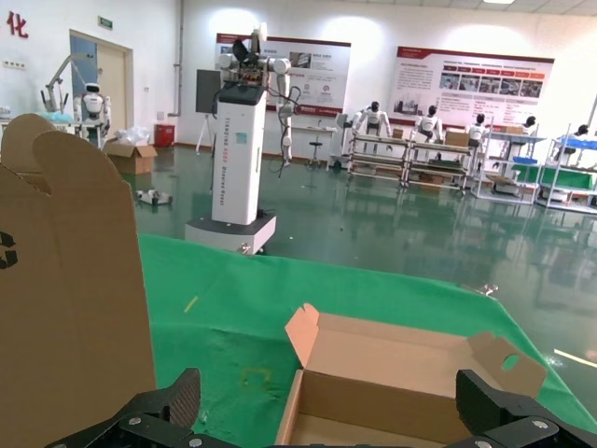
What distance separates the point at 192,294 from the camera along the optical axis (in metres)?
0.620

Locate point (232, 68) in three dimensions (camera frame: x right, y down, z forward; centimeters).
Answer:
(-44.9, -104.4, 241.1)

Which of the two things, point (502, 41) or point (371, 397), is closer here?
point (371, 397)

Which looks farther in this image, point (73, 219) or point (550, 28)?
point (550, 28)

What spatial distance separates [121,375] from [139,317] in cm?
4.6

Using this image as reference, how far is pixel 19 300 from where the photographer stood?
0.733ft

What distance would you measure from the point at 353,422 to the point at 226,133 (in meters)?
2.127

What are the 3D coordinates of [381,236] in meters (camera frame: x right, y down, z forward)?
(0.799, 0.103, 3.638)

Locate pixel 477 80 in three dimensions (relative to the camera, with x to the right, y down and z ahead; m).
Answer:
(2.897, -2.387, 5.945)

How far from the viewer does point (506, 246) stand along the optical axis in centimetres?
378.4

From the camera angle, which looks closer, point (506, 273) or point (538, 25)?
point (506, 273)

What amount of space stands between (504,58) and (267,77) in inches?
203.00

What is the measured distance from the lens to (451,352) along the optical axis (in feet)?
1.747

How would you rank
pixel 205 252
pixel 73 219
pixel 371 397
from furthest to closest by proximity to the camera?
pixel 205 252 > pixel 371 397 > pixel 73 219

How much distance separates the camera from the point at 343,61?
6.267 m

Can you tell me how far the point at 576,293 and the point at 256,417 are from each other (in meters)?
3.457

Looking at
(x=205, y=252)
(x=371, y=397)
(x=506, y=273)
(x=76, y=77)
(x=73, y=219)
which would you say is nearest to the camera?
(x=73, y=219)

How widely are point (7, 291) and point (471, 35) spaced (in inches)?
277.53

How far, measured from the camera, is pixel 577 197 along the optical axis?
530.0 cm

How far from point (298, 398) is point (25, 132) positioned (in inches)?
12.89

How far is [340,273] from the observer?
2.501ft

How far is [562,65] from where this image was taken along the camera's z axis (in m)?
5.665

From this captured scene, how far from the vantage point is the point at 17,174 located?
201 millimetres
